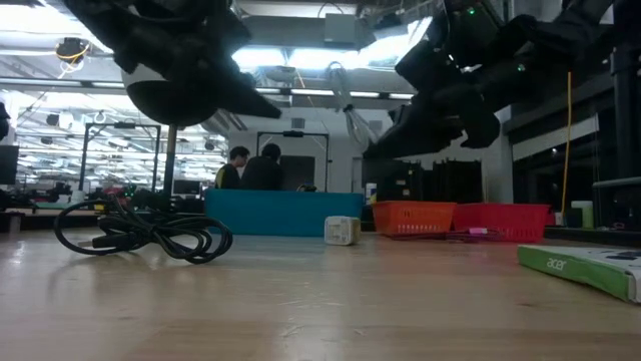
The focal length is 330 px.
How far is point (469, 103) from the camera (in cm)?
28.9
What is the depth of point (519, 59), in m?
0.365
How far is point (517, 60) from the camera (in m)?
0.365
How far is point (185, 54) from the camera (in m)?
0.327
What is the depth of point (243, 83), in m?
0.388
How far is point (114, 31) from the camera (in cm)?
40.5
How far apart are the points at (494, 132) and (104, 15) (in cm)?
45.1
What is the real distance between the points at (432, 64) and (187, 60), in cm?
25.1
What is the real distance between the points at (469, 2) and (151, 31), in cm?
37.8
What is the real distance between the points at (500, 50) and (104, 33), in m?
0.481
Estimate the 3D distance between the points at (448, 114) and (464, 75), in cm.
5.8
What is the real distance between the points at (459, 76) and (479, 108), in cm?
8.6
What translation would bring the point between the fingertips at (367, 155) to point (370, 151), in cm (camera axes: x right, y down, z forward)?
0.3, -0.4, -0.5
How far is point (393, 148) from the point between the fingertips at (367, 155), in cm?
3.0
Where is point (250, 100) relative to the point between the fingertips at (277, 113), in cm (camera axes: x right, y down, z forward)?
-3.0, -1.2, -2.1
